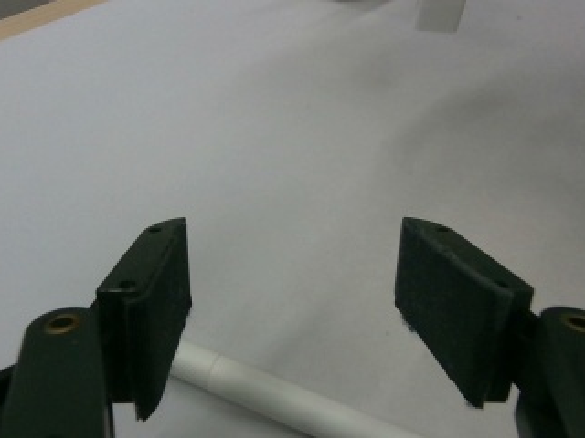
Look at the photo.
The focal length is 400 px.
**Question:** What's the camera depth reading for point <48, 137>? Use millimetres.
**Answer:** 228

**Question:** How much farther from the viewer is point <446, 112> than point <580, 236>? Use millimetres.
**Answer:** 59

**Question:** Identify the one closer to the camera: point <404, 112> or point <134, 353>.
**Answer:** point <134, 353>

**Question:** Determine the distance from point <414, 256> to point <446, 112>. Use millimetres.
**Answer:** 184

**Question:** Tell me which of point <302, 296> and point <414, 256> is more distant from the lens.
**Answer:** point <302, 296>

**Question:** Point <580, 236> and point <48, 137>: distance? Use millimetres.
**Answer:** 288

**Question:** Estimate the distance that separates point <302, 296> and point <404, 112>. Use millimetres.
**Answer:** 145

